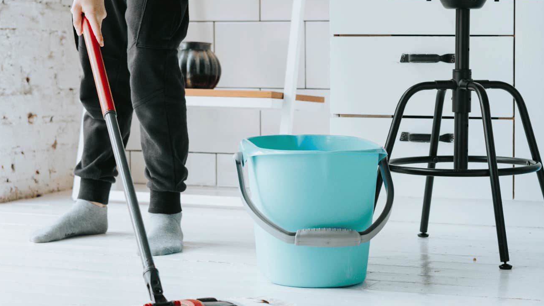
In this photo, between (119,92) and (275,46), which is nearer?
(119,92)

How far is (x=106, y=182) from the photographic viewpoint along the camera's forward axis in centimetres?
198

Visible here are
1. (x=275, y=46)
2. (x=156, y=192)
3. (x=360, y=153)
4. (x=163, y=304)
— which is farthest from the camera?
(x=275, y=46)

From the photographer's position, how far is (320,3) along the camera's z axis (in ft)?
9.00

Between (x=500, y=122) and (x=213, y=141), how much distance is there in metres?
1.11

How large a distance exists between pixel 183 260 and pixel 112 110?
475mm

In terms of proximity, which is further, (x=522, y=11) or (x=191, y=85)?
(x=191, y=85)

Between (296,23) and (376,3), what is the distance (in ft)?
1.04

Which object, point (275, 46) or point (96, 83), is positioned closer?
point (96, 83)

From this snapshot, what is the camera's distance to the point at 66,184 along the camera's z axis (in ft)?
9.52

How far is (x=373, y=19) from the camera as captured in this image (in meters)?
2.16

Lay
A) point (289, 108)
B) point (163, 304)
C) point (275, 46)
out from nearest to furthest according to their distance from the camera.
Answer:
point (163, 304), point (289, 108), point (275, 46)

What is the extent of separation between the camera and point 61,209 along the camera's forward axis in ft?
8.04

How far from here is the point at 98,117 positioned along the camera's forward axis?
1.89 m

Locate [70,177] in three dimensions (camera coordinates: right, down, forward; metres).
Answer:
(-0.72, 0.09, 2.93)

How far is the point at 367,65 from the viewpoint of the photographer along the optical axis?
2165 millimetres

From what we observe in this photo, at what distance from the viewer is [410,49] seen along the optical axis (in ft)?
7.06

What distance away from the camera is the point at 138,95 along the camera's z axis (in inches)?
70.1

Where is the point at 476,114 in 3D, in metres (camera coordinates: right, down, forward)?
(0.51, -0.10, 2.11)

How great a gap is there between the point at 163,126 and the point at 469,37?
71 cm

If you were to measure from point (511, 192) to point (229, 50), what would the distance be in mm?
1123

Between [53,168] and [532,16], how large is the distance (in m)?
1.63

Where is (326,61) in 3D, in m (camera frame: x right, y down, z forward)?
(0.18, -0.30, 2.75)
